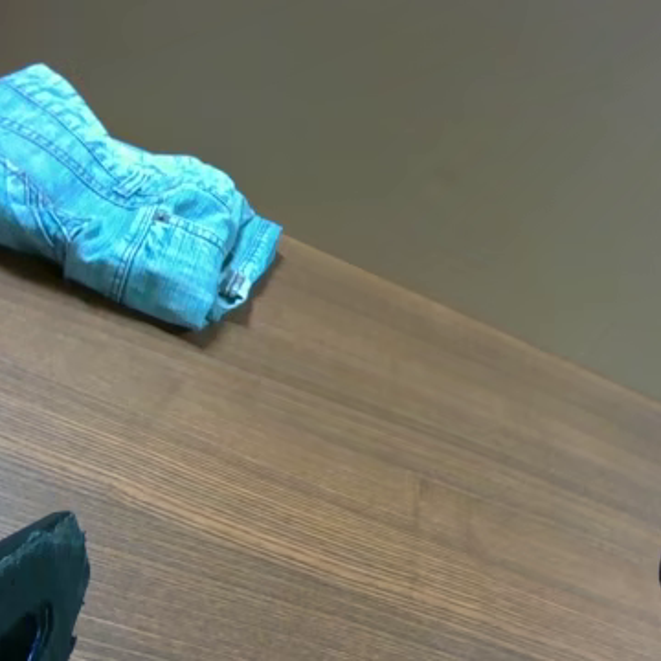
- how much do we shift the wrist sideways to center the fingers on the denim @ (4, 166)
- left 241 millimetres
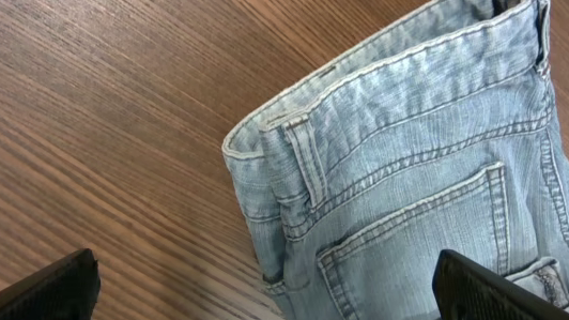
- how much do we shift the wrist sideways to center the fingers on the denim
- right 81 millimetres
